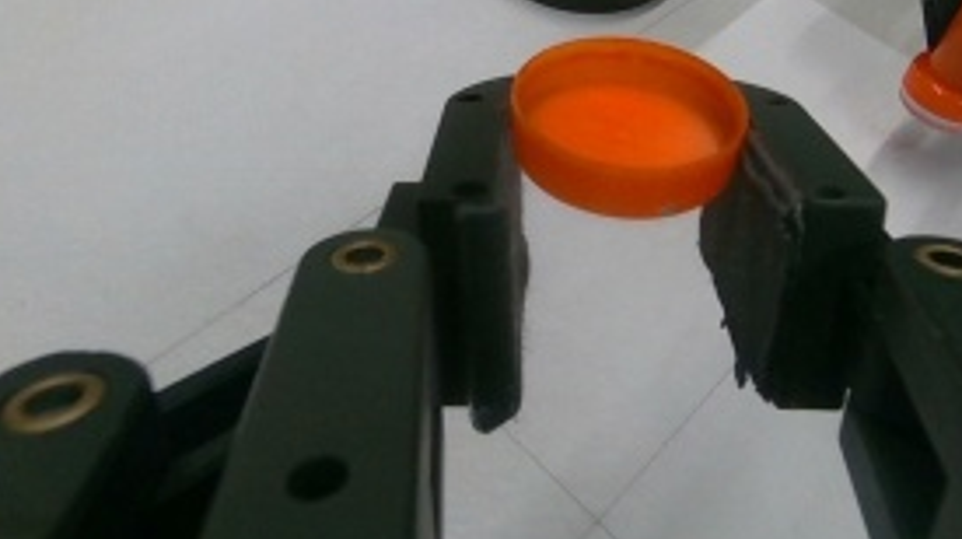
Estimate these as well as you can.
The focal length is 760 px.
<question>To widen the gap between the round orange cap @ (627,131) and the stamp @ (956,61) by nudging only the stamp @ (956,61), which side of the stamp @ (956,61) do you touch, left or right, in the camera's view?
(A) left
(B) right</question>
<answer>A</answer>
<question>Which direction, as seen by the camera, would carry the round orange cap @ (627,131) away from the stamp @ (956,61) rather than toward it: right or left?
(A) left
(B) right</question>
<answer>A</answer>
